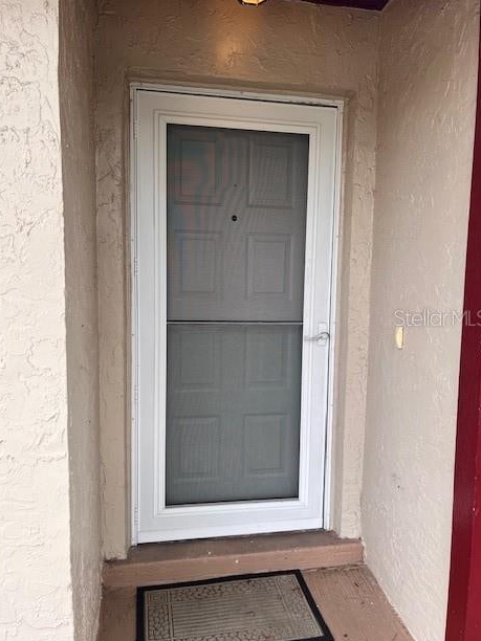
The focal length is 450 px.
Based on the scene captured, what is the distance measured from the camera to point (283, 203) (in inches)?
80.4

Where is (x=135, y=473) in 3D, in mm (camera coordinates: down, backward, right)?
(685, -2013, -467)

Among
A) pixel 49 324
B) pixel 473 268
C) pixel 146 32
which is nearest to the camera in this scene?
pixel 49 324

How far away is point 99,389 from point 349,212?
133 centimetres

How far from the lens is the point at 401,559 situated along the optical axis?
1.77 m

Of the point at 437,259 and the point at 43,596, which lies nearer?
the point at 43,596

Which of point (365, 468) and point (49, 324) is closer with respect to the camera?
point (49, 324)

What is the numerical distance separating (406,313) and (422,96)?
787 mm

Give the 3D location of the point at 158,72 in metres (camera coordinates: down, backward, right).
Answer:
(-1.00, -1.80, -0.33)

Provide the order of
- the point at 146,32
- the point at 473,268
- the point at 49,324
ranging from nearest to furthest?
the point at 49,324
the point at 473,268
the point at 146,32

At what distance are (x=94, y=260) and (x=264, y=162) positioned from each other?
0.86 metres

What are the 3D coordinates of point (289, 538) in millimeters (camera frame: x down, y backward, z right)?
(1019, -2107, 230)

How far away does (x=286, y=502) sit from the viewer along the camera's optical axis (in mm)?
2156

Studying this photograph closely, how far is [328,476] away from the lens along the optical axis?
2.16 meters

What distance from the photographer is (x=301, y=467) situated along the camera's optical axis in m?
2.16

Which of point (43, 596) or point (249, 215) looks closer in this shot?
point (43, 596)

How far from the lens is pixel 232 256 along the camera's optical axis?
2.02m

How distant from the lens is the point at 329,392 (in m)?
2.13

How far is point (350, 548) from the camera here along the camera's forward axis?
6.81 feet

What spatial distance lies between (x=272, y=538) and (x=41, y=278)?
164cm

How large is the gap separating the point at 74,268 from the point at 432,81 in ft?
4.43

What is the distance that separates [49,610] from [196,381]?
103 centimetres

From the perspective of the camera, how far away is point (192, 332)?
2.03m
